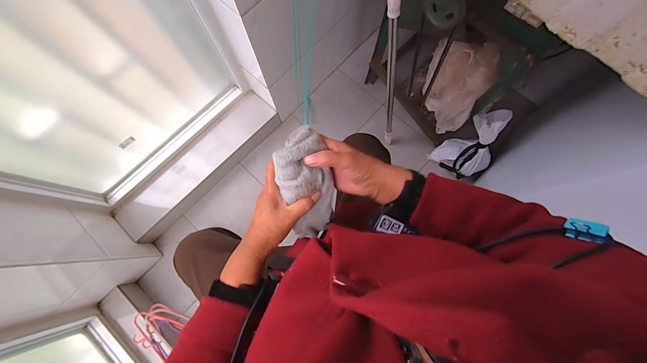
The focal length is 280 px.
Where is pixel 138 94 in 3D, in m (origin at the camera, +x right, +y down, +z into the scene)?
(-0.568, -0.269, 0.854)

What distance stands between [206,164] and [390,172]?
105.3cm

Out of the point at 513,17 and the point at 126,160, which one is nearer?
the point at 513,17

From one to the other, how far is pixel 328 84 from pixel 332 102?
81 mm

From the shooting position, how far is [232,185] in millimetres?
1117

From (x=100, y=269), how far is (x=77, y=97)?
56.3cm

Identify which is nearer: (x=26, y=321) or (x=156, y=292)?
(x=26, y=321)

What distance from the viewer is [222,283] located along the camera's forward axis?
36.1cm

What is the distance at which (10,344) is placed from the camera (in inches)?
28.55

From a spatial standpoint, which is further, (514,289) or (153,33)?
(153,33)

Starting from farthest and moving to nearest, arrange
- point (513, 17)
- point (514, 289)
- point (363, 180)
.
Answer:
point (513, 17) > point (363, 180) > point (514, 289)

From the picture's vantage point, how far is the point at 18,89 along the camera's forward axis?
66.4 cm

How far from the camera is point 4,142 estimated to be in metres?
0.687

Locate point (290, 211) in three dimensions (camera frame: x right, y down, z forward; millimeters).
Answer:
(-45, 42, 387)

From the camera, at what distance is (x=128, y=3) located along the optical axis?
674 mm

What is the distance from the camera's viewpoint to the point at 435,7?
2.091 feet

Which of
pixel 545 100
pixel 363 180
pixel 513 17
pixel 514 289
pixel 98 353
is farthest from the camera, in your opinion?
pixel 545 100

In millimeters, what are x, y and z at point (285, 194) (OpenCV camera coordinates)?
(-55, 19, 396)

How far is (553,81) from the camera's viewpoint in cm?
93.1

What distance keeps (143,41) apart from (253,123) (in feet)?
1.602

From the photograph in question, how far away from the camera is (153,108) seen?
0.929m

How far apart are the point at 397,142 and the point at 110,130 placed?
1011 millimetres

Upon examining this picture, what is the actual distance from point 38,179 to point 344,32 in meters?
1.105
